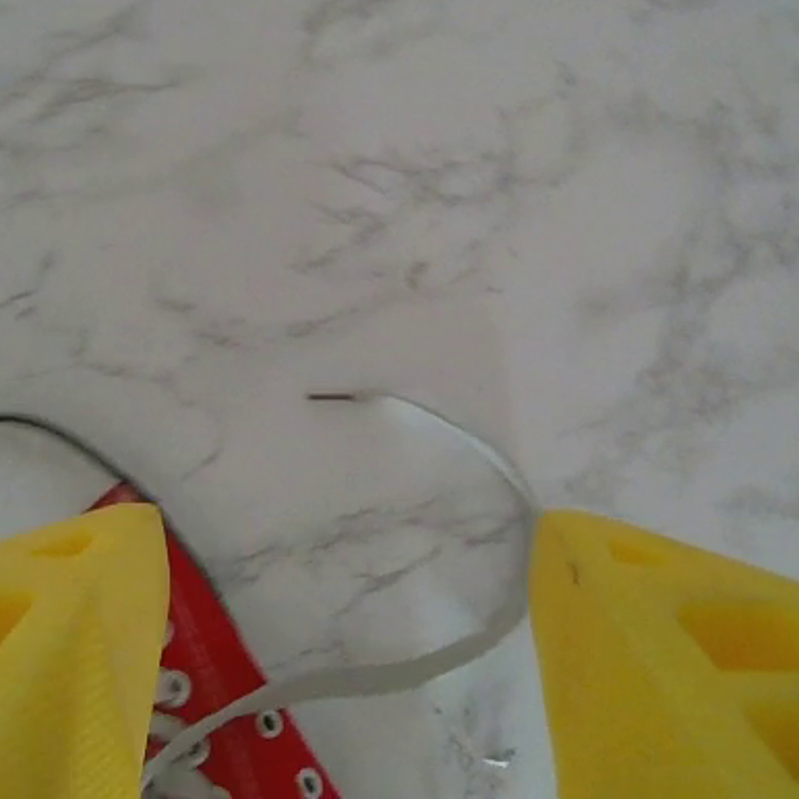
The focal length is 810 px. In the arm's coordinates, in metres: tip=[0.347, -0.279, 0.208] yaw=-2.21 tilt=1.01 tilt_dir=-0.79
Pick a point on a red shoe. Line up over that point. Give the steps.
Red shoe: pixel (255, 758)
Going straight down, the gripper lands at: (218, 645)
Gap right in the picture ≈ 0.012 m
Gap up in the picture ≈ -0.027 m
Picture right, in the arm's axes = (cos(yaw), sin(yaw)) = (cos(-2.21), sin(-2.21)) = (-0.597, -0.803)
Picture up, in the arm's axes = (-sin(yaw), cos(yaw)) = (0.803, -0.597)
Move = gap right × picture right + gap up × picture up = 0.012 × (-0.597, -0.803) + (-0.027) × (0.803, -0.597) = (-0.029, 0.006) m
New position = tip + move = (0.347, -0.279) + (-0.029, 0.006) = (0.318, -0.273) m
Length of the move = √((-0.029)² + 0.006²) = 0.030 m
Lined up to begin with (within 0.02 m)? 0.030 ≥ 0.02, so no
